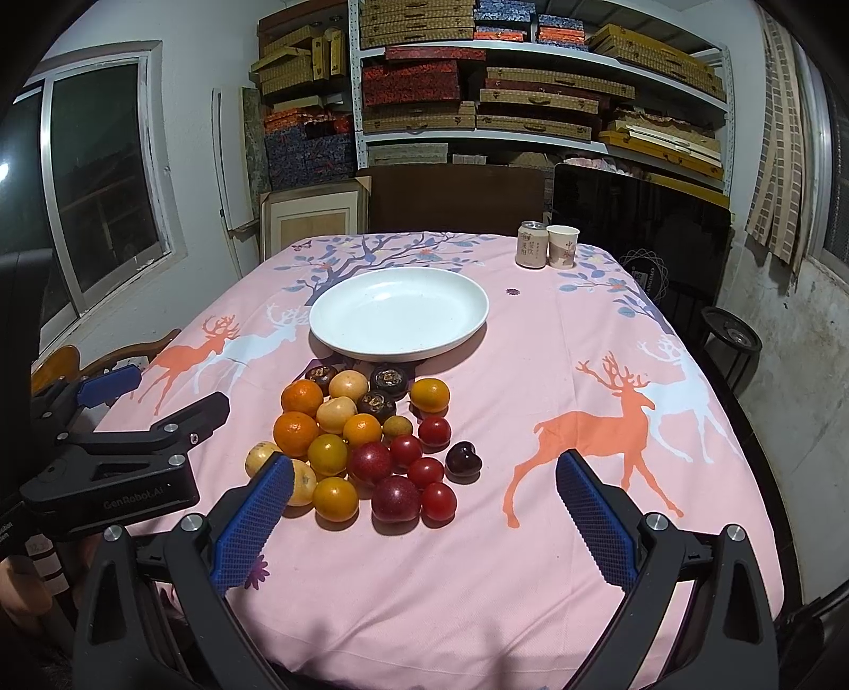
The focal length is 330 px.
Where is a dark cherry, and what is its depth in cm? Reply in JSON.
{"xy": [461, 460], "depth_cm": 26.8}
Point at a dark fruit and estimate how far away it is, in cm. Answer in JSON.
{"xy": [396, 499], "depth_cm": 22.7}
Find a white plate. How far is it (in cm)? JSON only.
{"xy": [408, 312], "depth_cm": 49.3}
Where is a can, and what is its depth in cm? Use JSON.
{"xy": [531, 243], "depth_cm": 60.9}
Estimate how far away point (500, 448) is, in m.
0.298
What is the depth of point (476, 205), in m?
1.385
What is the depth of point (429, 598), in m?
0.187
